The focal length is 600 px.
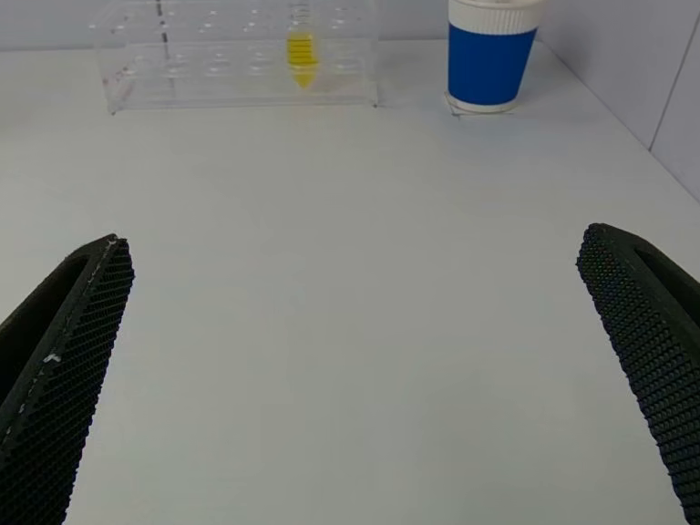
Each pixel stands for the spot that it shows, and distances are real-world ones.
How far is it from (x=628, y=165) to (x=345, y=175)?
0.206m

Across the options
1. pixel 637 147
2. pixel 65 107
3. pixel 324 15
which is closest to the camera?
pixel 637 147

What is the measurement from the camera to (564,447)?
0.252 m

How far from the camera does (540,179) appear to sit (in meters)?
0.427

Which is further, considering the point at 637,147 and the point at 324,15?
the point at 324,15

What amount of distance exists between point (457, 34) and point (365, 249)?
22.5 cm

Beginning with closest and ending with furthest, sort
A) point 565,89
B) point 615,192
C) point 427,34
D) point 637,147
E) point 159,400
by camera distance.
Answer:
point 159,400, point 615,192, point 637,147, point 565,89, point 427,34

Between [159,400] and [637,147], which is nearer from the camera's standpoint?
[159,400]

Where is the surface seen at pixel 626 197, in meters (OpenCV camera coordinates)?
(0.184, -0.043, 0.409)

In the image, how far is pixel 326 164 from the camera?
0.440 metres

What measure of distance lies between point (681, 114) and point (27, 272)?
438 millimetres

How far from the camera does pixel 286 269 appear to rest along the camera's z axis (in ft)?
1.118

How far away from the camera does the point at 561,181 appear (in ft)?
1.395

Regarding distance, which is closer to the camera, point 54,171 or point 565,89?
point 54,171

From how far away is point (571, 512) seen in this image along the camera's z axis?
0.748 ft

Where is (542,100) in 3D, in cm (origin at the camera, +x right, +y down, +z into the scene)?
(16.8, -14.2, 53.4)

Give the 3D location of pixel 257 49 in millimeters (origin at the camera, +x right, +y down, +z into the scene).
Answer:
(-80, -182, 505)

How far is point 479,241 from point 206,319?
6.68 inches

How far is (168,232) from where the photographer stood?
0.367m

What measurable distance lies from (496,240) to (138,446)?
235 mm

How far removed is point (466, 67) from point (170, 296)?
31.0 cm

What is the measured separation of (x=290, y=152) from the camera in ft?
1.482

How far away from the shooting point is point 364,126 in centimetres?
49.1
